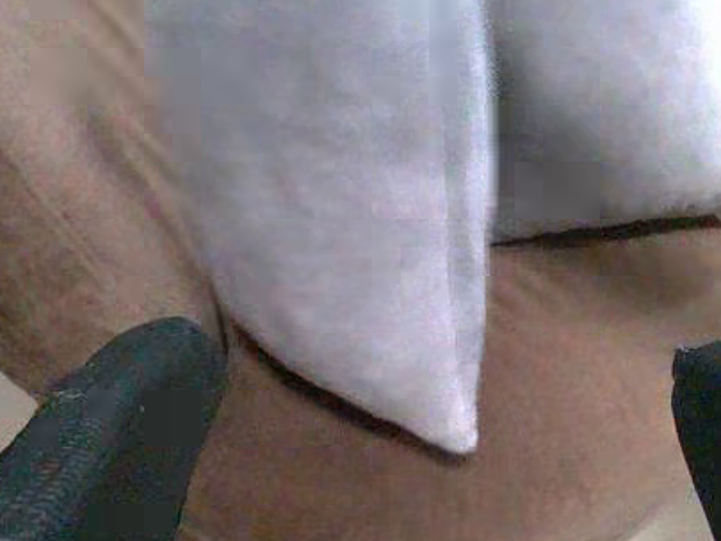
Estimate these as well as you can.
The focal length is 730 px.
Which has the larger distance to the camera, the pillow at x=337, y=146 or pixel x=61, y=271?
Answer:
That would be pixel x=61, y=271.
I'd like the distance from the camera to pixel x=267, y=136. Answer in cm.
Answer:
About 35.7 cm.
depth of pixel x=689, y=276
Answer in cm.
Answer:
I'd estimate 58.2 cm.
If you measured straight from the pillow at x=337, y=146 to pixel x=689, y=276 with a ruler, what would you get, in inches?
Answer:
approx 14.4 in
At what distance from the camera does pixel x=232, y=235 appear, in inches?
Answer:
The depth is 15.5 in.
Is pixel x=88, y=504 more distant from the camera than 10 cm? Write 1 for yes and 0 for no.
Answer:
0
